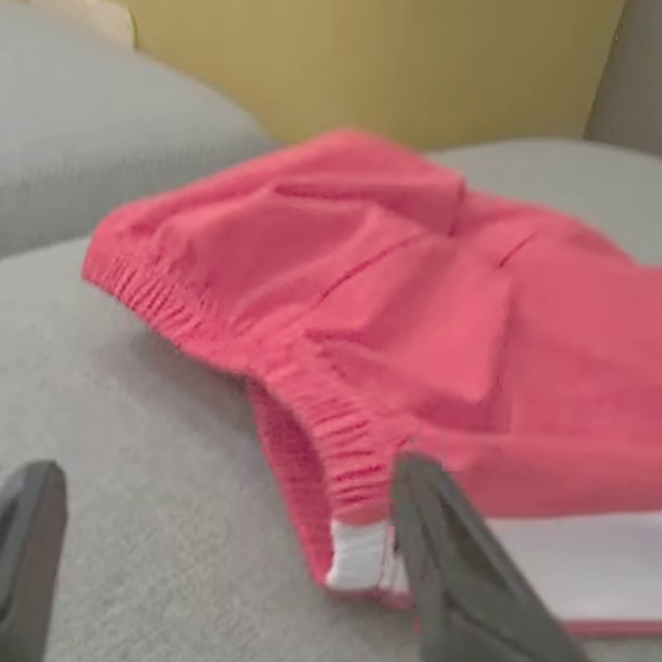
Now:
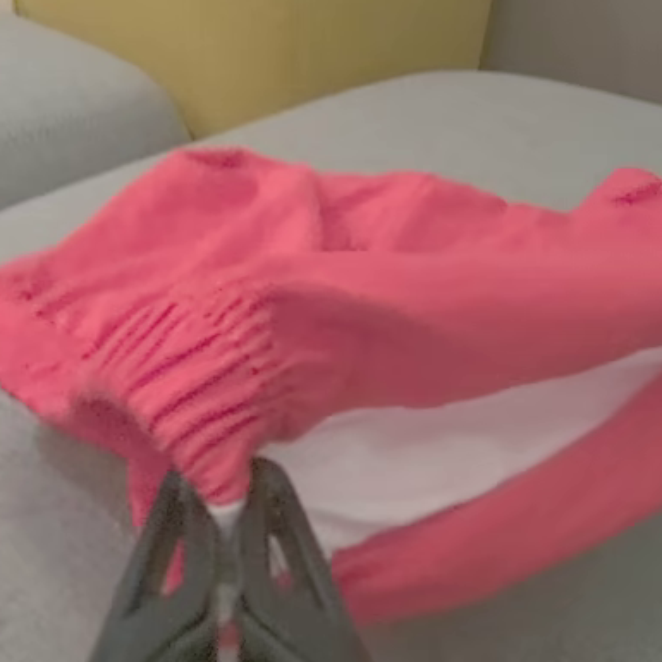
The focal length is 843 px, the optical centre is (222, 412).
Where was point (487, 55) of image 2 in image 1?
[590, 130]
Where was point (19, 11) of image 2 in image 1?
[139, 48]
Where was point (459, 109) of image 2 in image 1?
[566, 176]
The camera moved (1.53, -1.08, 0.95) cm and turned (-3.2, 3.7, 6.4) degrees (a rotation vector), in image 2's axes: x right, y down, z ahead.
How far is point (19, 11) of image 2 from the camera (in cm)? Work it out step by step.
Same point in image 1: (139, 48)
Lens distortion: small
Corrected for the turn = (139, 48) rotated by (3.2, -3.7, -6.4) degrees = (36, 2)
Parallax in x = 36 - 19 = 17 px
Pixels from centre = 36 - 222 = -186 px
Depth = (focal length * move right - pixels from centre * move ahead) / parallax = (843 * 1.53 - (-186) * 0.95) / 17 = (1289.79 - (-176.7)) / 17 = 1466.49 / 17 = 86.3 cm
